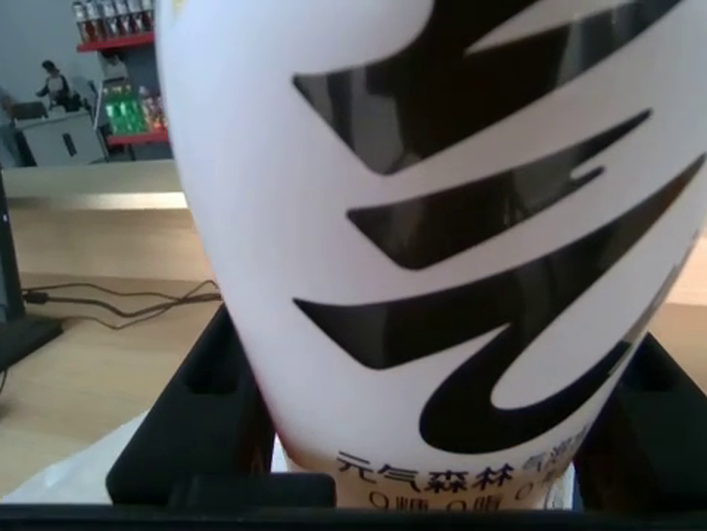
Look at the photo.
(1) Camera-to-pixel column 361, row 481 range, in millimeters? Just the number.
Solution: 77
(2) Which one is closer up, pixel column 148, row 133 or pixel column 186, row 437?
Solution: pixel column 186, row 437
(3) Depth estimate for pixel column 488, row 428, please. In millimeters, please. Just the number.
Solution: 66
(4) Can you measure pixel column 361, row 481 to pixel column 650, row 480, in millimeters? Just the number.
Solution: 42
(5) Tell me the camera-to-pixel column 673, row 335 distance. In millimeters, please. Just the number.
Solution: 420
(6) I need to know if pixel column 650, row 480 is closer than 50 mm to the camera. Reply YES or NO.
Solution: NO
